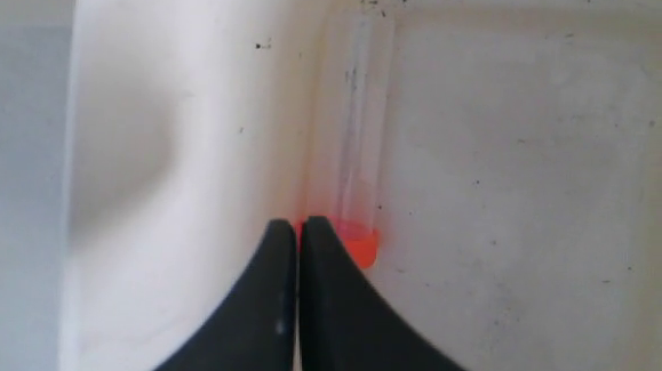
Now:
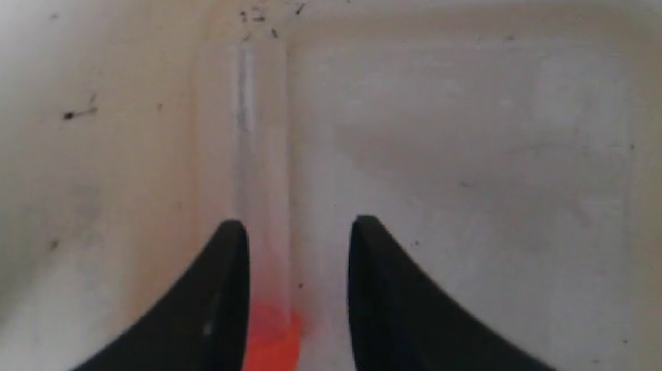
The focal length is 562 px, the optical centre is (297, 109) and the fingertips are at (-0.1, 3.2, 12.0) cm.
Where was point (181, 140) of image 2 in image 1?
[309, 83]
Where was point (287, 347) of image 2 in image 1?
[369, 247]
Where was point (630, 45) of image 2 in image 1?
[660, 49]
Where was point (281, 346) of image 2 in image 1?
[365, 245]
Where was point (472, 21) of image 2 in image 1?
[542, 19]
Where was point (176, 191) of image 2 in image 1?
[301, 120]
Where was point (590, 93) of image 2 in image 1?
[627, 81]
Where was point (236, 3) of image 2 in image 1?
out of view
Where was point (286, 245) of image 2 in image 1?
[375, 174]
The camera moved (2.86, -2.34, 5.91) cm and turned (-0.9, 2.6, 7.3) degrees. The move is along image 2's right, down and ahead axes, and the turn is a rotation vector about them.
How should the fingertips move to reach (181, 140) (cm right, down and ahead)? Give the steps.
In image 1: (309, 83)
Lens distortion: small
With the camera's turn undone = (309, 83) rotated by (0.9, -2.6, -7.3) degrees = (280, 74)
Disparity in x = 280 - 181 = 99 px
Pixels from centre = 280 - 297 = -17 px
Depth = (focal length * move right - pixels from centre * move ahead) / disparity = (562 * 2.86 - (-17) * 5.91) / 99 = (1607.32 - (-100.47)) / 99 = 1707.79 / 99 = 17.3 cm
Right of the camera = (x - centre x) * depth / focal length = (181 - 297) * 17.3 / 562 = -3.6 cm
Down from the camera = (y - centre y) * depth / focal length = (140 - 109) * 17.3 / 562 = 1.0 cm
Offset = (right, down, depth) - fingertips = (-3.6, 1.0, 17.3) - (-0.1, 3.2, 12.0) = (-3.5, -2.2, 5.3) cm
Between the fingers? no
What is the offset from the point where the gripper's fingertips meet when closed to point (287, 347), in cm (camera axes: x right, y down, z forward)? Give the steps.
In image 1: (369, 247)
Lens distortion: small
With the camera's turn undone = (369, 247) rotated by (0.9, -2.6, -7.3) degrees = (359, 228)
Disparity in y = 228 - 347 = -119 px
Pixels from centre = 228 - 109 = 119 px
Depth = (focal length * move down - pixels from centre * move ahead) / disparity = (562 * (-2.34) - 119 * 5.91) / (-119) = (-1315.08 - 703.29) / (-119) = -2018.37 / (-119) = 17.0 cm
Right of the camera = (x - centre x) * depth / focal length = (287 - 297) * 17.0 / 562 = -0.3 cm
Down from the camera = (y - centre y) * depth / focal length = (347 - 109) * 17.0 / 562 = 7.2 cm
Offset = (right, down, depth) - fingertips = (-0.3, 7.2, 17.0) - (-0.1, 3.2, 12.0) = (-0.2, 4.0, 5.0) cm
Between the fingers? no
